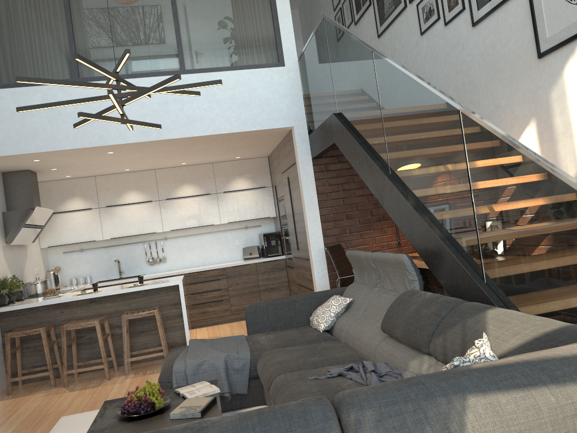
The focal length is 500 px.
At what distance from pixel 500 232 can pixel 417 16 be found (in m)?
3.66

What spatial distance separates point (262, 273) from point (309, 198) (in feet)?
6.83

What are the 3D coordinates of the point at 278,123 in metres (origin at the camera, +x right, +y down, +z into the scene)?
(-0.11, -1.07, 5.72)

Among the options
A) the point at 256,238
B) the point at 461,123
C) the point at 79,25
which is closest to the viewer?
the point at 461,123

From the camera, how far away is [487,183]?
251cm

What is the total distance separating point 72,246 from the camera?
751cm

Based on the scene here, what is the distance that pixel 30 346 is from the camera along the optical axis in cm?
534

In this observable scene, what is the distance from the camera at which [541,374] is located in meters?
1.45

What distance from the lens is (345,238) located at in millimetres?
5793

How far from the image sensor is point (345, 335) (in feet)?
12.1

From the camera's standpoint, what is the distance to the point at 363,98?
404 centimetres

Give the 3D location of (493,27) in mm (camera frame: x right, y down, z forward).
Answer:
(1691, -1560, 4125)

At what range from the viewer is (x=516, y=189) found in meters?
2.29

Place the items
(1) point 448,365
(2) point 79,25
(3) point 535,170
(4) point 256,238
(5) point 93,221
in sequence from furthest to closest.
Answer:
(4) point 256,238, (5) point 93,221, (2) point 79,25, (3) point 535,170, (1) point 448,365

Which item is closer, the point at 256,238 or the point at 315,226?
the point at 315,226

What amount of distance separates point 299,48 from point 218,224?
14.6ft

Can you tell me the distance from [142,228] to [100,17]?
9.99 feet

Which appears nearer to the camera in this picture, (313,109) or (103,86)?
(103,86)

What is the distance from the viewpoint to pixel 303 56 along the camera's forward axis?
5666 mm

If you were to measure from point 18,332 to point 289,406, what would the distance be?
4550 mm

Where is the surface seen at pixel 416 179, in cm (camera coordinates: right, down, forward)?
(84, -24, 329)

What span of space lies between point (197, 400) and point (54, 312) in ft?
10.8

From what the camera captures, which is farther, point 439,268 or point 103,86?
point 439,268
